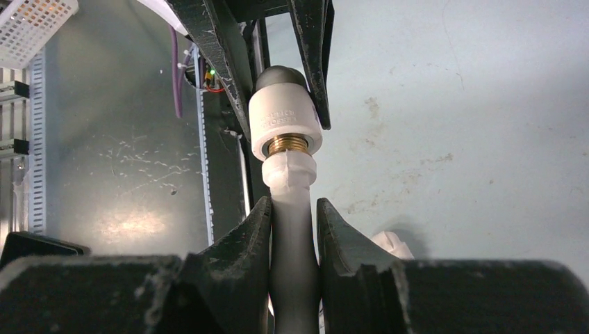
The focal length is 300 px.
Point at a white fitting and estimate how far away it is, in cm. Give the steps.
Pixel: (283, 114)
Edges: (250, 124), (316, 116)
Span in pixels = √((316 − 250)² + (124 − 116)²) = 66 px
Physical span ≈ 3.5 cm
Distance from the camera = focal length × physical span / span in pixels = 300 × 3.5 / 66 = 15.9 cm
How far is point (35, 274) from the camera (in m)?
0.03
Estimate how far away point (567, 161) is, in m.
0.44
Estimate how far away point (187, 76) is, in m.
0.56
